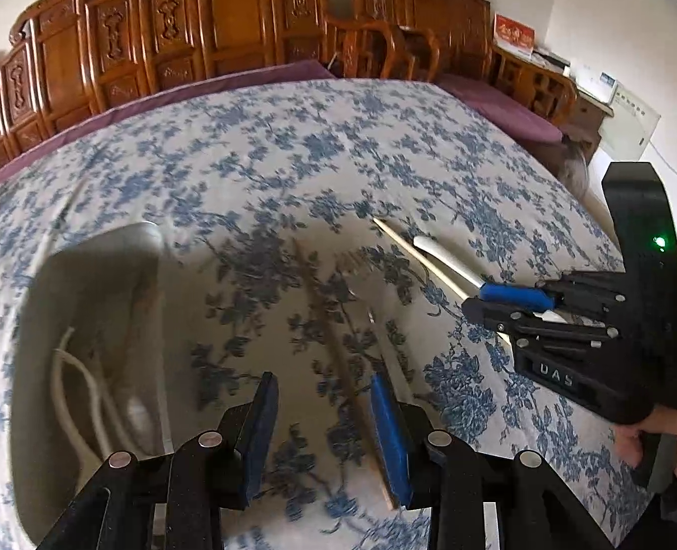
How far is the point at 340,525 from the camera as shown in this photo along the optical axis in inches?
5.07

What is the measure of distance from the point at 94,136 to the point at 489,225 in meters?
0.662

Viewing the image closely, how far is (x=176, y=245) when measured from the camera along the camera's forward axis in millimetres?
243

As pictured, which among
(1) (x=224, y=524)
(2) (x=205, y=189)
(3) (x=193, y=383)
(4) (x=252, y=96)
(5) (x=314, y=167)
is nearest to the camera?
(1) (x=224, y=524)

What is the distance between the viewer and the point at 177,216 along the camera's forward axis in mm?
266

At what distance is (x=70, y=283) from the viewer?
0.181m

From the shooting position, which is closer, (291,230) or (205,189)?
(291,230)

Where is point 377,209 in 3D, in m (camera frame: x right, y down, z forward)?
(0.037, -0.062, 0.287)

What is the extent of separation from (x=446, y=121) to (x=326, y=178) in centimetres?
29.2

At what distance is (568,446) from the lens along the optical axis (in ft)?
0.511

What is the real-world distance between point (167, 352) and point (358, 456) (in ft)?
0.392

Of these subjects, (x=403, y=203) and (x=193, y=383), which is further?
(x=403, y=203)

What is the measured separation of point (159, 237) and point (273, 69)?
1.041 meters

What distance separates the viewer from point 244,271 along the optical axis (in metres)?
0.230

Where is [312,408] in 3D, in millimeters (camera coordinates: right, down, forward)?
(-15, 79, 172)

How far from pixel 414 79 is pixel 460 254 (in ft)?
2.530

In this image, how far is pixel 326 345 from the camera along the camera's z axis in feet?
0.651

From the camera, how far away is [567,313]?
21.8 centimetres

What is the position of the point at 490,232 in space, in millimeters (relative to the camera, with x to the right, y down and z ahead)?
(152, -45, 284)

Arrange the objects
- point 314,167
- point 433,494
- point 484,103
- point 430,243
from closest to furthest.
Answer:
point 433,494 < point 430,243 < point 314,167 < point 484,103

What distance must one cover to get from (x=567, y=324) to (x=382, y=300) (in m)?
0.130

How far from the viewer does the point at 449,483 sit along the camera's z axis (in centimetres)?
5.7

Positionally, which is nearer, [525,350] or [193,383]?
[525,350]
